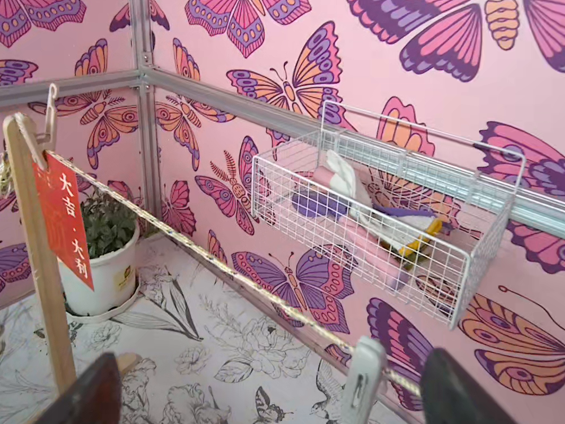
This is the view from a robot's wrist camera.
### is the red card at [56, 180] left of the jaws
yes

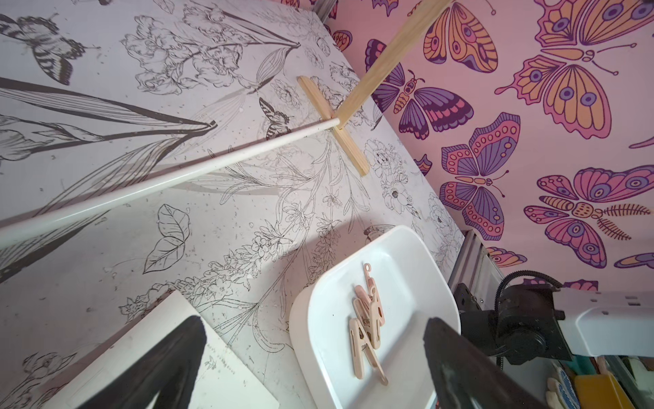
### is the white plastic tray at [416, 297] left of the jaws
no

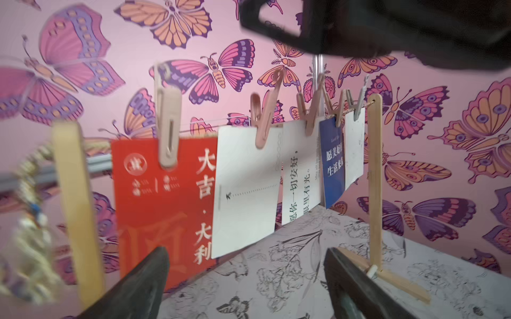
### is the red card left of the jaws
yes

